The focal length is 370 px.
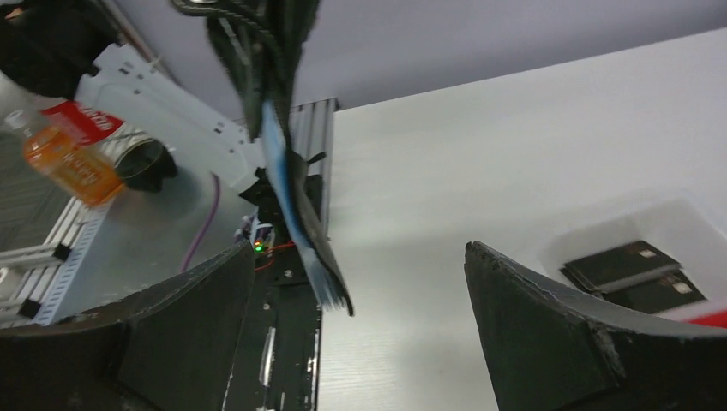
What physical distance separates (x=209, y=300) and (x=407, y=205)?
0.461m

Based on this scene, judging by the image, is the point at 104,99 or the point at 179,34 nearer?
the point at 104,99

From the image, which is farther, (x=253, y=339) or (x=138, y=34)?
(x=138, y=34)

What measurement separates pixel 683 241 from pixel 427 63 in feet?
1.593

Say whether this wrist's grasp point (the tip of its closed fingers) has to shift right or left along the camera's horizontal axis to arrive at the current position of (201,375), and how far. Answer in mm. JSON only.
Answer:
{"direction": "left", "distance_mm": 43}

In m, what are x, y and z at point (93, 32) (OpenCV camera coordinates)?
(-0.262, -0.171, 0.358)

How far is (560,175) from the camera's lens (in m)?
0.515

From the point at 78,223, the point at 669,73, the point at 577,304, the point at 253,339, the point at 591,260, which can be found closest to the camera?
the point at 577,304

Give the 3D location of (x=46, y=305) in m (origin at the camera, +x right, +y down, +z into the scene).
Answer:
(-0.528, 0.165, 0.616)

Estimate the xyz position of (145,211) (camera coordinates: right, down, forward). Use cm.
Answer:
(-41.1, 1.0, 70.0)

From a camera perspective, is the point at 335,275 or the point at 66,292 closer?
the point at 335,275

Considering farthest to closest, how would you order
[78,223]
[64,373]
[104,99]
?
[78,223] > [104,99] > [64,373]

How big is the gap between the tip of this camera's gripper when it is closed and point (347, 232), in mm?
403

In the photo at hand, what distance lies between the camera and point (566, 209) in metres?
0.483

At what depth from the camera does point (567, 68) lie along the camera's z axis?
0.640 metres

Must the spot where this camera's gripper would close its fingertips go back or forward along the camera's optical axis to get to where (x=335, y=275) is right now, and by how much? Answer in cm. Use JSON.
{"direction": "forward", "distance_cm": 5.9}

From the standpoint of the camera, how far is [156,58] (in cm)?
67.3

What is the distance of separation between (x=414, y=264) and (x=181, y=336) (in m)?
0.420

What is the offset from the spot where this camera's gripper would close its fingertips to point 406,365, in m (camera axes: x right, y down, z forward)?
(0.053, 0.163, 0.270)

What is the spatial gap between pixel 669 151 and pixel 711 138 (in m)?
0.055

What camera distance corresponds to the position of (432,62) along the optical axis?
696 millimetres

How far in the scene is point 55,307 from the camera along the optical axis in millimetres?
608

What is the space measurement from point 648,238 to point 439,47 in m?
0.451

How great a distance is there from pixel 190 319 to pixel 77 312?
65.9 centimetres

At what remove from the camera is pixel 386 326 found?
45.3 cm

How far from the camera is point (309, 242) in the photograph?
185 mm

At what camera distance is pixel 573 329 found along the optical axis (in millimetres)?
74
